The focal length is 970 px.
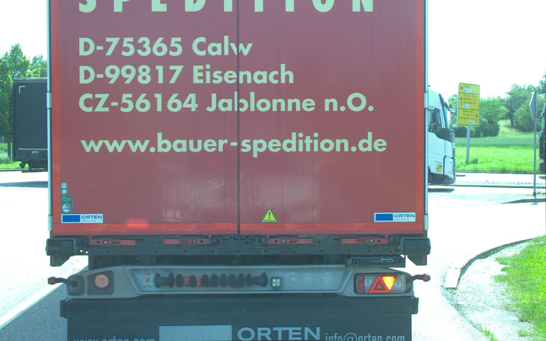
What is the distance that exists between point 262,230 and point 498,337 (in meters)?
2.93

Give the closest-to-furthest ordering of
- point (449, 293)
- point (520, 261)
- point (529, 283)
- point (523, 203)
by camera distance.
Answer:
point (449, 293)
point (529, 283)
point (520, 261)
point (523, 203)

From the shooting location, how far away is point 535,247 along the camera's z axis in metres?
15.7

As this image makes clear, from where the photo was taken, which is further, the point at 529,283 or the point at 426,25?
the point at 529,283

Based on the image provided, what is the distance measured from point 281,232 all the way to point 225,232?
0.37 meters

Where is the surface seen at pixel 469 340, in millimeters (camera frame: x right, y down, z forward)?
(1645, 1424, 8070)

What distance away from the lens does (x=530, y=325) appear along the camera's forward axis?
902cm

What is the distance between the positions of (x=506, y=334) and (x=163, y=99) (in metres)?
3.94

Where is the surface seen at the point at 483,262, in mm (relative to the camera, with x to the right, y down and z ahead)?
(2851, 1274, 13069)

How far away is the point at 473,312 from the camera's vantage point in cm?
945

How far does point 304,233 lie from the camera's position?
6.46m

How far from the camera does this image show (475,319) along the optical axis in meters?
9.24

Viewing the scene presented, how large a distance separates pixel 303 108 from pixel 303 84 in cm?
19

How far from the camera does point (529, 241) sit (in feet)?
53.4

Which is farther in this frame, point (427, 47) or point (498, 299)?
point (498, 299)

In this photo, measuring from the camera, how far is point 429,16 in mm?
6444

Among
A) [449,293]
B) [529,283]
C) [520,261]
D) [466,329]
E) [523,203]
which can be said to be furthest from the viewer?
[523,203]

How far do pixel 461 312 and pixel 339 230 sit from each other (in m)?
3.21

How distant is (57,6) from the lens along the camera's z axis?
253 inches

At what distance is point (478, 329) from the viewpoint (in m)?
8.41

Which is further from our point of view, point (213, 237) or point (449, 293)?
point (449, 293)

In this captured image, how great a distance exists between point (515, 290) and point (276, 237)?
17.6 feet

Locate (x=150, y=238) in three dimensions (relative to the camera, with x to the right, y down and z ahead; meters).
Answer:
(-0.81, 0.48, 6.52)
